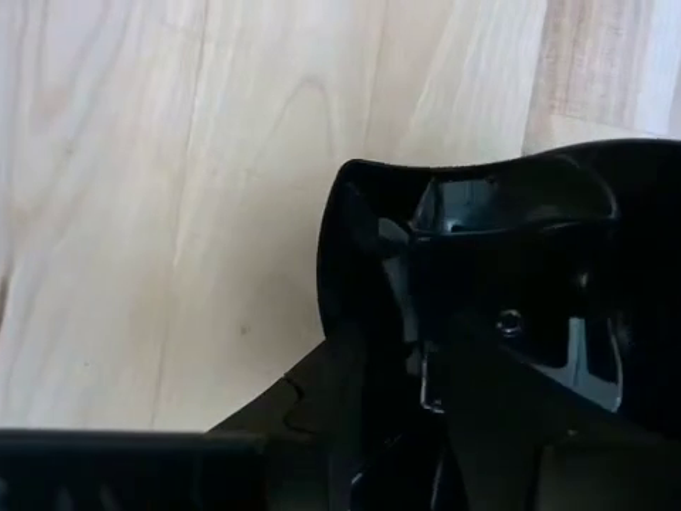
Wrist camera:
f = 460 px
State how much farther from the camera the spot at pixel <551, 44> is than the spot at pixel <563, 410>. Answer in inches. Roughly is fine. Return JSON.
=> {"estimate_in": 3}
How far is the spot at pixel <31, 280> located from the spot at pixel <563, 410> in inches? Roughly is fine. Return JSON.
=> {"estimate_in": 5}
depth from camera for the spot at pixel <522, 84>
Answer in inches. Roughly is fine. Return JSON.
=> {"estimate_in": 5}
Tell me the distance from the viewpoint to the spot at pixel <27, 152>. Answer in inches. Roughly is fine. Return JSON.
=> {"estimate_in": 5}
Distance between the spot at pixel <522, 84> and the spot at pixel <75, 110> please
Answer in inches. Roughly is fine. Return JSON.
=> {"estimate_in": 5}
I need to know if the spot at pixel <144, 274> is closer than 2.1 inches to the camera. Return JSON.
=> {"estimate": false}
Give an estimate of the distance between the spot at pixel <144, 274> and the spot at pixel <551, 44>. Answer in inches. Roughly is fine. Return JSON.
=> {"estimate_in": 5}
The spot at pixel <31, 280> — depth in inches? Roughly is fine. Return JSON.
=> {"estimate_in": 5}
